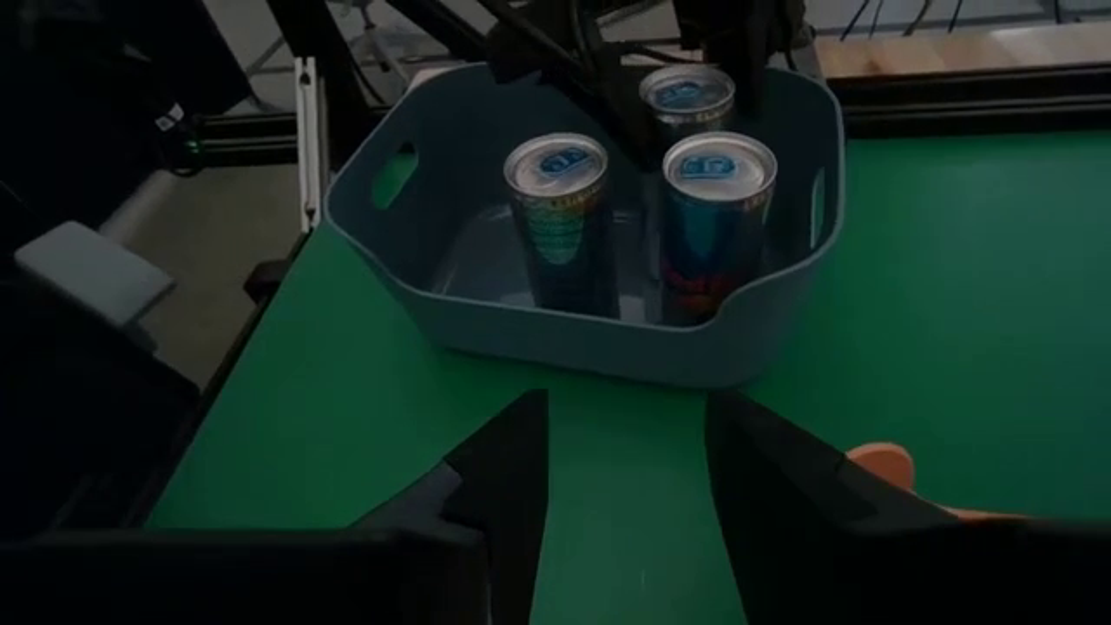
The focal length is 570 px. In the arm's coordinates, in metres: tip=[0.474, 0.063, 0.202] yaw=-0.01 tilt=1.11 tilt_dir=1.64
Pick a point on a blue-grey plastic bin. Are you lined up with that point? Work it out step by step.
Blue-grey plastic bin: pixel (438, 245)
Spot straight below the gripper: below the picture
Offset right in the picture ~ -0.132 m
Offset up in the picture ~ 0.266 m
Picture right, in the arm's axes = (cos(yaw), sin(yaw)) = (cos(-0.01), sin(-0.01)) = (1.000, -0.010)
Picture up, in the arm's axes = (-sin(yaw), cos(yaw)) = (0.010, 1.000)
Move = offset right * picture right + offset up * picture up = -0.132 * (1.000, -0.010) + 0.266 * (0.010, 1.000) = (-0.129, 0.267) m
New position = tip + move = (0.474, 0.063) + (-0.129, 0.267) = (0.345, 0.330) m
Length of the move = sqrt((-0.129)**2 + 0.267**2) = 0.297 m
Lined up (within 0.02 m)? 0.297 >= 0.02, so no
